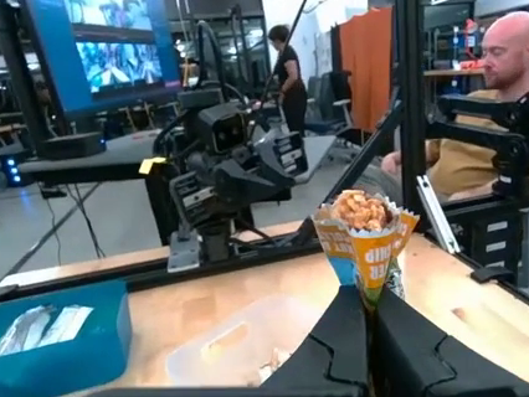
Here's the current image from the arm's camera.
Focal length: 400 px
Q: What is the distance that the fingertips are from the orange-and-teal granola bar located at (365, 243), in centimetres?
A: ~2.2 centimetres
